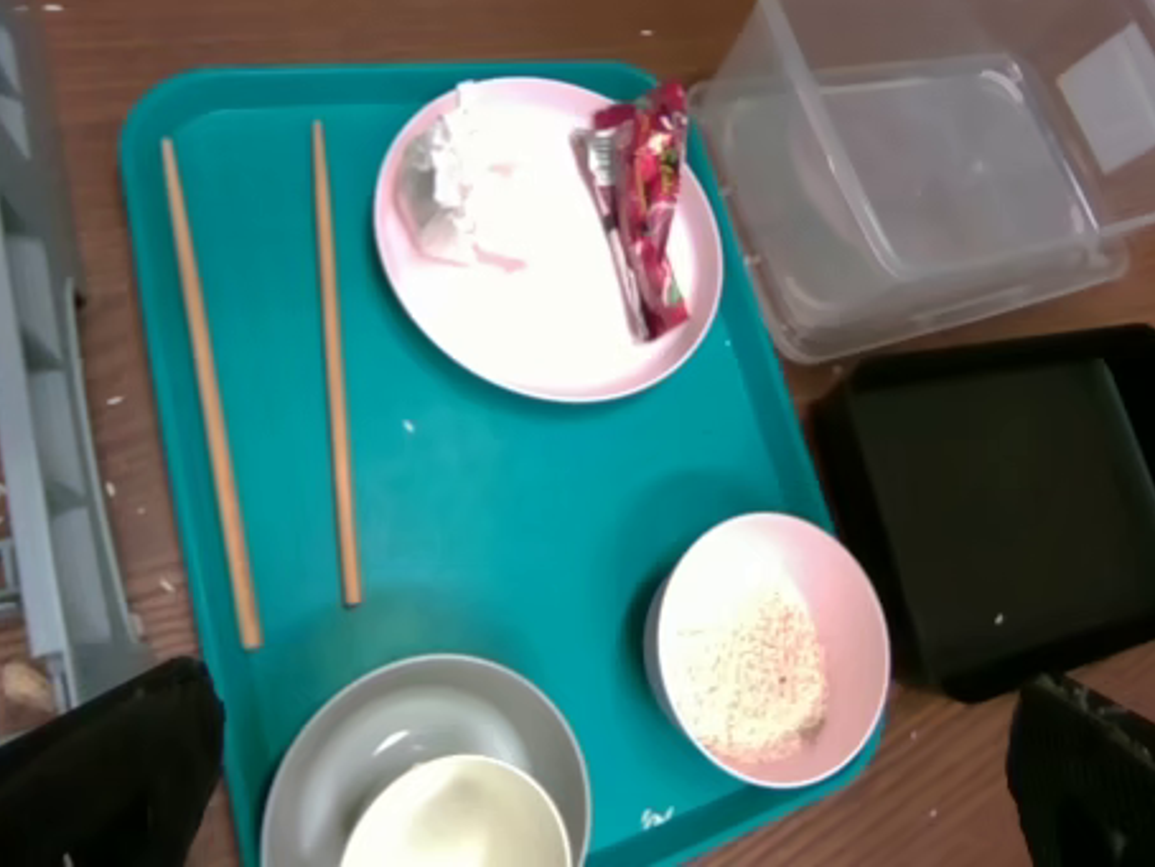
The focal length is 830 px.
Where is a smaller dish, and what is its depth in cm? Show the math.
Pixel: (466, 812)
Edges: (365, 811), (558, 811)
Size in pixels = 558 − 365 = 193 px
Physical size ≈ 6.4 cm
Distance from the camera = focal length × physical size ÷ size in pixels = 830 × 6.4 ÷ 193 = 27.5 cm
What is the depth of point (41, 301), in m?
0.303
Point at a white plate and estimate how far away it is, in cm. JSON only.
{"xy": [527, 324], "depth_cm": 42.3}
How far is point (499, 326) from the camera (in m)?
0.417
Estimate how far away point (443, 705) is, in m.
0.348
